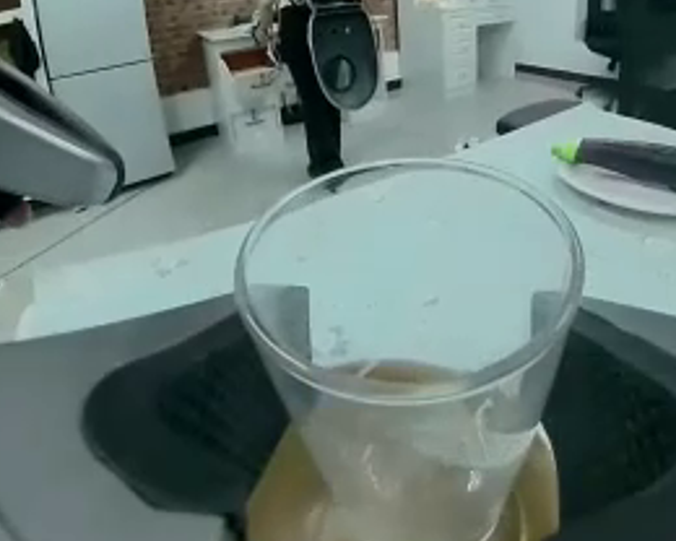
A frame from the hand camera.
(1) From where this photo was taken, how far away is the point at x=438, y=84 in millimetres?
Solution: roughly 2806 mm
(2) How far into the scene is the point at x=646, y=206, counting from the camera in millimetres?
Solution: roughly 287 mm
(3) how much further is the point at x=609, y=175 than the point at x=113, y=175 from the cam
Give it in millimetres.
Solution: roughly 177 mm
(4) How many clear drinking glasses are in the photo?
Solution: There is one clear drinking glass.
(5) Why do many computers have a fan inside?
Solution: The fan moves air through the computer to keep its parts from overheating.
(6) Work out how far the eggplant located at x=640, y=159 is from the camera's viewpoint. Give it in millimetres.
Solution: roughly 309 mm
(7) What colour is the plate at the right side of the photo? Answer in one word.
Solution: White
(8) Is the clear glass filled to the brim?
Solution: No, it isn't.
